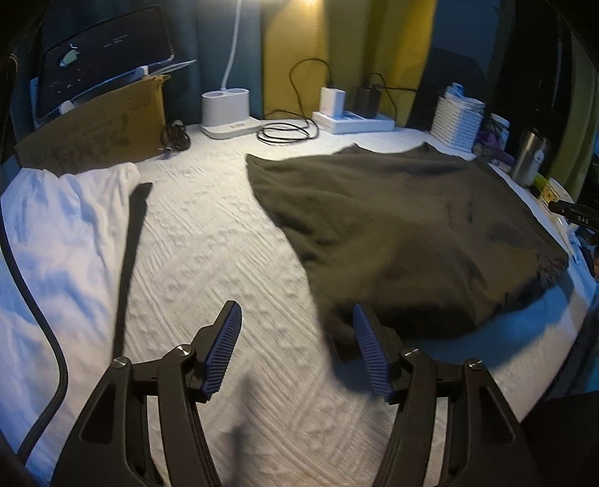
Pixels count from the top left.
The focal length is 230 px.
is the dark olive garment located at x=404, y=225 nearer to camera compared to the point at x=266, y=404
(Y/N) N
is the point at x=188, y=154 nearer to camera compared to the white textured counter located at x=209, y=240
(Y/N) N
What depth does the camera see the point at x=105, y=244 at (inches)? around 5.8 in
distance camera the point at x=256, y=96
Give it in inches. around 15.3 in
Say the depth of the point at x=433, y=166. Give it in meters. around 0.318 m
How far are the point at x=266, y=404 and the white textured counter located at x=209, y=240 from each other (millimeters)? around 141 mm
